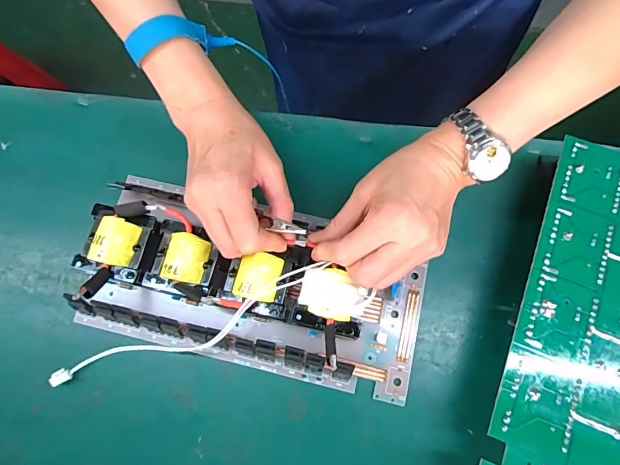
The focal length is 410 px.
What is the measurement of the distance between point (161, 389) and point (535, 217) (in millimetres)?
362

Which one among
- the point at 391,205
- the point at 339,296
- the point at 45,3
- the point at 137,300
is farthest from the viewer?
the point at 45,3

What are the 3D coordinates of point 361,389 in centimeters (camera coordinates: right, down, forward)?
(4.3, 13.0, 33.7)

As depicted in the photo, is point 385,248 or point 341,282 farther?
point 341,282

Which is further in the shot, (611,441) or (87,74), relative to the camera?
(87,74)

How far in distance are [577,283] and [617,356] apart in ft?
0.18

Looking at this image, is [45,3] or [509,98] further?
[45,3]

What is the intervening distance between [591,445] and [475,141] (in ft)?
0.71

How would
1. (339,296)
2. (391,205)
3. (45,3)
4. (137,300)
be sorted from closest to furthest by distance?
(391,205) → (339,296) → (137,300) → (45,3)

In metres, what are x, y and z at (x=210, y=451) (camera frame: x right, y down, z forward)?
(-0.080, 0.175, 0.326)

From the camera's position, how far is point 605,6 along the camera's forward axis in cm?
24.7

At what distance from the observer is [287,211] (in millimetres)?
313

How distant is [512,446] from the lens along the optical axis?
272 mm

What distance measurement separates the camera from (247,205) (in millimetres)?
277

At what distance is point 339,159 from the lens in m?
0.40

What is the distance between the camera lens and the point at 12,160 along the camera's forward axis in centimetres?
40.0

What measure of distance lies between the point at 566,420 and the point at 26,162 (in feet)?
1.67

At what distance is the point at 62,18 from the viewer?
5.119 ft

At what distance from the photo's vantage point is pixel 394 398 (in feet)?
1.08

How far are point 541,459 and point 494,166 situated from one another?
198 millimetres

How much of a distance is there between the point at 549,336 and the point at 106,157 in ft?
1.36

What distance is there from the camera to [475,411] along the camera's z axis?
0.33 m

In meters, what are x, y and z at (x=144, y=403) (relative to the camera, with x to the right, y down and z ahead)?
(-0.137, 0.142, 0.338)
